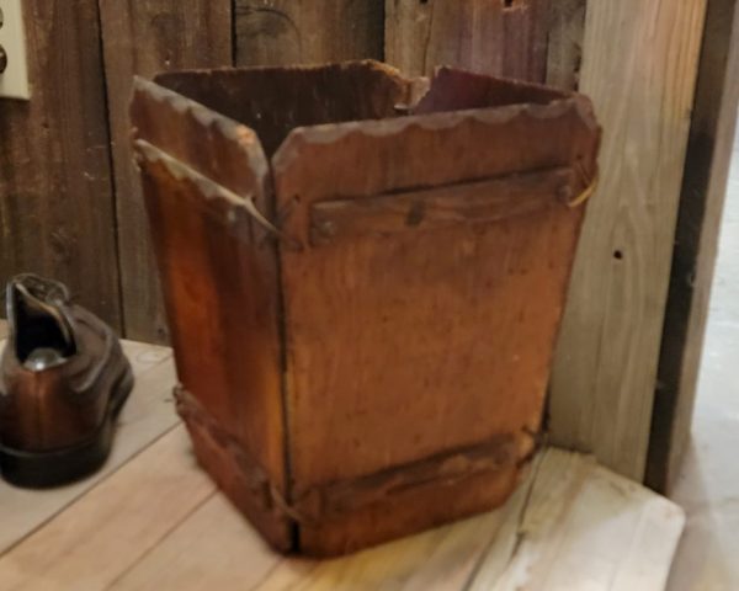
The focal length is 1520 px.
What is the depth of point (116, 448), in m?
1.117
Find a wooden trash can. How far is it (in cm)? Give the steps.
Pixel: (361, 283)
Endpoints: (357, 62), (372, 542)
Span in the image = sqrt((372 - 357)**2 + (542 - 62)**2) = 480 px
Actual span ~ 30.0 cm
Depth = focal length * actual span / span in the image = 1520 * 30.0 / 480 = 95.0 cm
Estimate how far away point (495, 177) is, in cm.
92.3
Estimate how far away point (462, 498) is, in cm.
102.6
